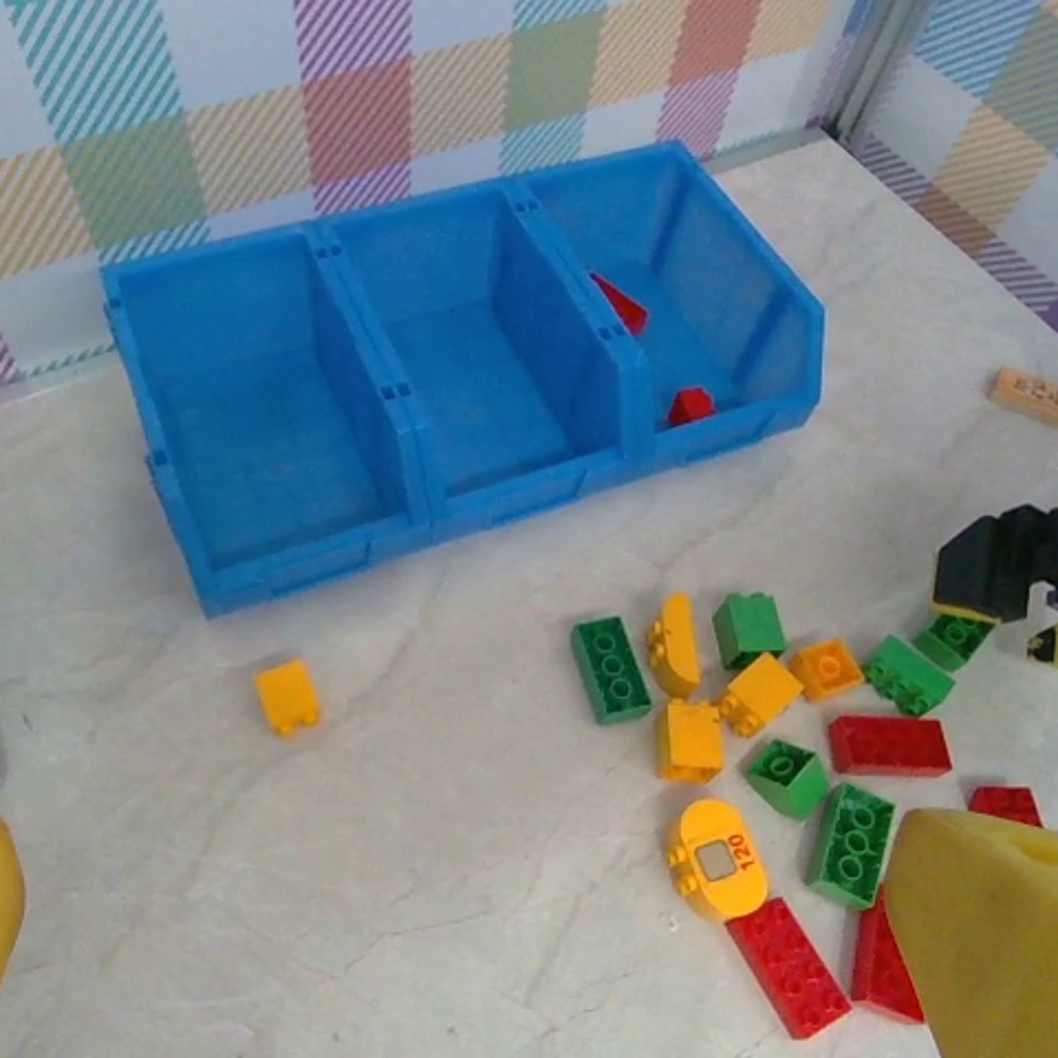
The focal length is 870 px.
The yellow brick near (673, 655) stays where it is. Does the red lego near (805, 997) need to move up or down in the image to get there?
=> up
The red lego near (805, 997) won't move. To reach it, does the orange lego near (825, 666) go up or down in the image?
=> down
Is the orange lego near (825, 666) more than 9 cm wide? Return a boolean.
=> false
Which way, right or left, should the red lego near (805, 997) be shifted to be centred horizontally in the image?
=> left
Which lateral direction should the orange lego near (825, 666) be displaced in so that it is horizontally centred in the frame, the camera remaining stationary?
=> left
